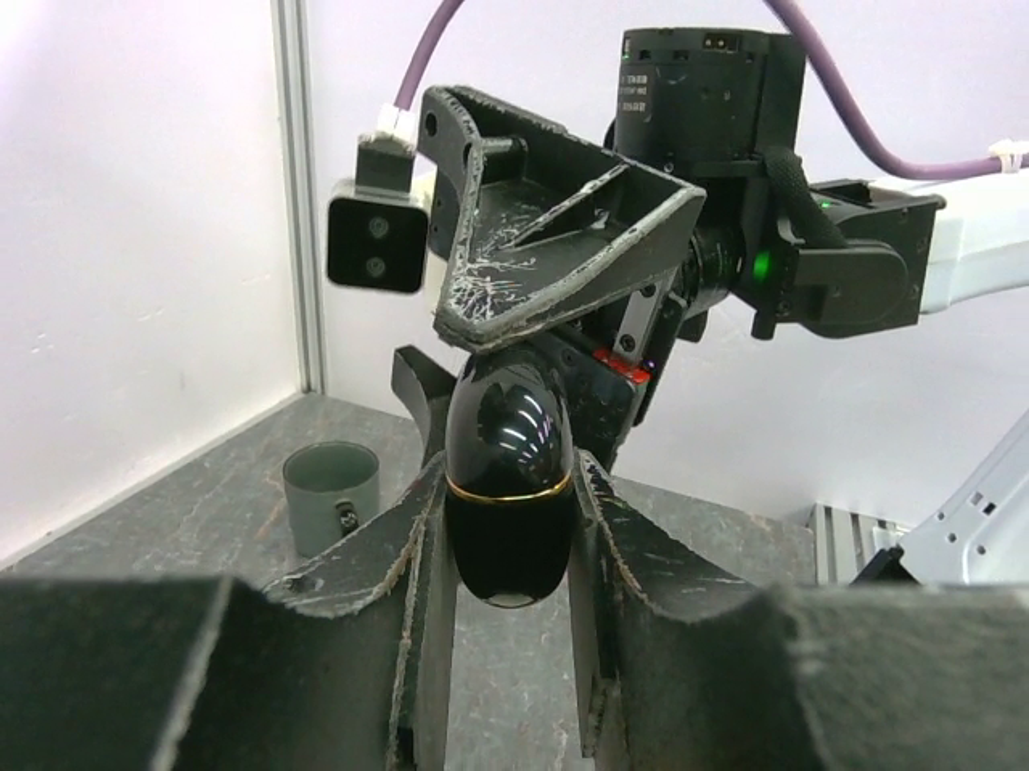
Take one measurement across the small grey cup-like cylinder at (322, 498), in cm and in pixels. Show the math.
Actual size ~ 8.2 cm
Opposite edges: (288, 504), (379, 490)
Size in the image = sqrt((379 - 288)**2 + (504 - 490)**2) = 92 px
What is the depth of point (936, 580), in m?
0.40
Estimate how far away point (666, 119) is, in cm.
23.7
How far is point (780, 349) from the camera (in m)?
0.71
